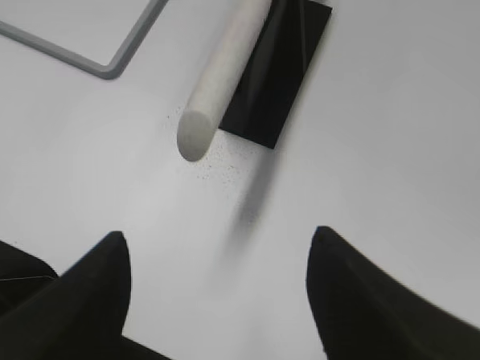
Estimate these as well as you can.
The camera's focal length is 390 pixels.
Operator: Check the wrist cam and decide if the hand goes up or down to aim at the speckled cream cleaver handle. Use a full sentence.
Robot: To face the speckled cream cleaver handle head-on, the arm should shift in its camera frame up.
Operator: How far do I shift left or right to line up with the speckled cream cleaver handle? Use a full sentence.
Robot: The lateral shift required before the jaws line up with the speckled cream cleaver handle is 0.004 m to the left.
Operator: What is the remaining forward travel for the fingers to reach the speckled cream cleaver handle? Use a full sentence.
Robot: The approach-axis offset between the TCP and the speckled cream cleaver handle is 0.092 m.
